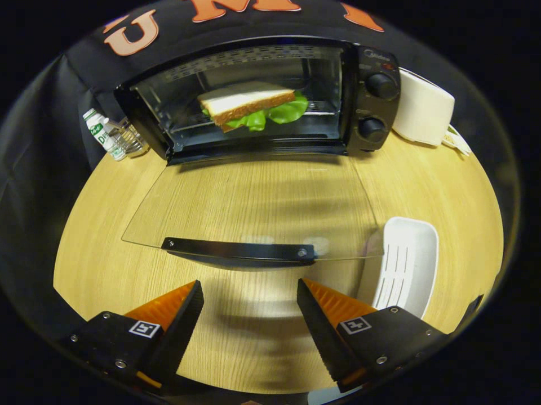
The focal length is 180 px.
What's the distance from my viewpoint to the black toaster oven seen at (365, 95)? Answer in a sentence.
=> It's roughly 5.2 inches from the lens.
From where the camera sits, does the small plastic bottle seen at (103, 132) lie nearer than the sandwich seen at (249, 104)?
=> no
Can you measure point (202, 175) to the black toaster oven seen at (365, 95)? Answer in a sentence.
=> My estimate is 9.1 inches.
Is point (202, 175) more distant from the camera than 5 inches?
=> yes
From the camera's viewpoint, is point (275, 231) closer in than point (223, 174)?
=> yes
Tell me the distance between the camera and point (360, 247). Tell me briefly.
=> 6.8 inches.
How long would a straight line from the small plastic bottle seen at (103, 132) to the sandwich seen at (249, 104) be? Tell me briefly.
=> Best guess: 13.7 inches.
